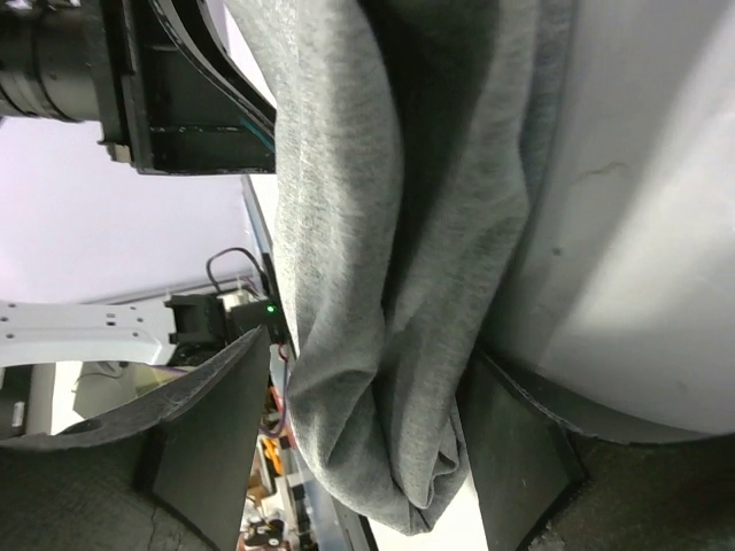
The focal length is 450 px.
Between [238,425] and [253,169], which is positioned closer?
[238,425]

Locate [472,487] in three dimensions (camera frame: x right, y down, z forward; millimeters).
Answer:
(40, 79, 167)

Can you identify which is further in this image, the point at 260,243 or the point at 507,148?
the point at 260,243

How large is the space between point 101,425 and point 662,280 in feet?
0.32

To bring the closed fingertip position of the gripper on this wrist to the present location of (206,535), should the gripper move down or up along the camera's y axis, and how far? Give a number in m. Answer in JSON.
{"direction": "down", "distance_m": 0.032}

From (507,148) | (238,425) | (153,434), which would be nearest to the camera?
(153,434)

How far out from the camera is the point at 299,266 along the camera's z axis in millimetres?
131

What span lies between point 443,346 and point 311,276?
0.04 m

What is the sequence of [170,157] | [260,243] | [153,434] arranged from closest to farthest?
[153,434]
[170,157]
[260,243]

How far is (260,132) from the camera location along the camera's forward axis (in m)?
0.24

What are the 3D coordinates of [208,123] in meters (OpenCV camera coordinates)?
(-0.084, -0.082, 0.239)

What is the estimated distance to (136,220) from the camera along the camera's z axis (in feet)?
2.56

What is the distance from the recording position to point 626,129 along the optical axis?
76 mm

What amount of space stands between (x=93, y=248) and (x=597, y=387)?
2.865ft

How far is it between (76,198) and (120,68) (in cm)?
59.8

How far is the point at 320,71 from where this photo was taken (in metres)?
0.09

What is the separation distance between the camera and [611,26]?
7.5 centimetres

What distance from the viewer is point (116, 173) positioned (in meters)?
0.71

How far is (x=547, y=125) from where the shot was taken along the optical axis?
9.1cm

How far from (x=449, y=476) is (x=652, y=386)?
9.7 centimetres

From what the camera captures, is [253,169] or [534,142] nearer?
[534,142]

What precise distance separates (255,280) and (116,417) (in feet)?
2.75

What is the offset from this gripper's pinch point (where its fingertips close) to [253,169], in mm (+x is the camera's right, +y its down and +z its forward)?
(-61, -81, 103)

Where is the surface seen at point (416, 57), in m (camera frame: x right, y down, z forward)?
(0.011, -0.049, 0.099)

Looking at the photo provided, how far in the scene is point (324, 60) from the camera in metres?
0.08

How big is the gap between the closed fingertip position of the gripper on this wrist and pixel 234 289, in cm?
82.8

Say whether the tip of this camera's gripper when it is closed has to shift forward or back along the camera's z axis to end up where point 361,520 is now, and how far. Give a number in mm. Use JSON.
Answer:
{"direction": "forward", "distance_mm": 248}
